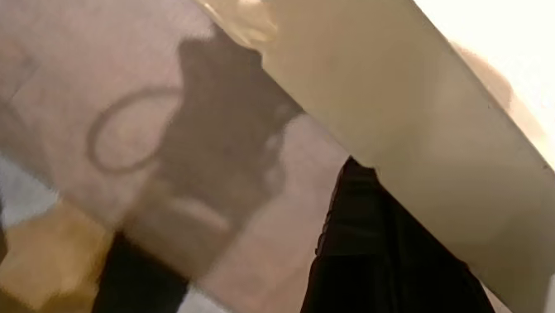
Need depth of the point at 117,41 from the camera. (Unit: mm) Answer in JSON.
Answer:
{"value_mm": 485}
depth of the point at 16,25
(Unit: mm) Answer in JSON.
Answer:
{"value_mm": 483}
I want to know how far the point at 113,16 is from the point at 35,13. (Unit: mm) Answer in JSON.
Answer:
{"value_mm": 64}
